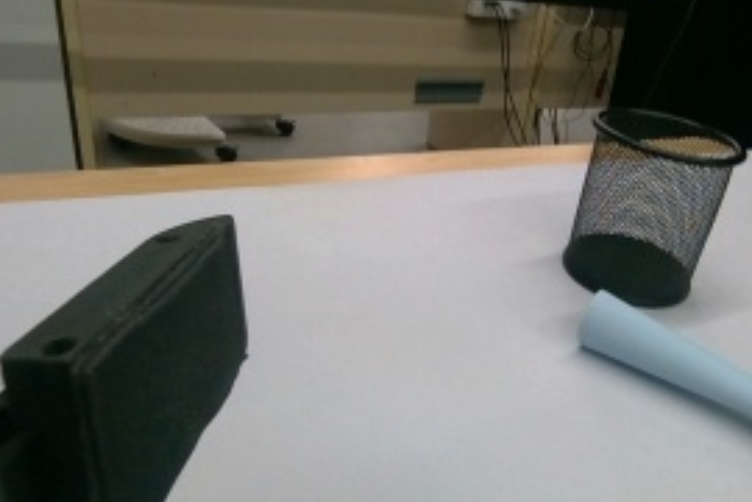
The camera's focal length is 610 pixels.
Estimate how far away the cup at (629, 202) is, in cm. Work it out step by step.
Real span: about 7.5 cm
Opposite edges: (584, 187), (708, 228)
Span in pixels = sqrt((708 - 584)^2 + (228 - 187)^2) = 131 px
Depth = focal length * real span / span in pixels = 610 * 7.5 / 131 = 34.9 cm
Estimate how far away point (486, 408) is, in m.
0.268
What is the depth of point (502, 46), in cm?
165.0
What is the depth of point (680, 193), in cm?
33.3
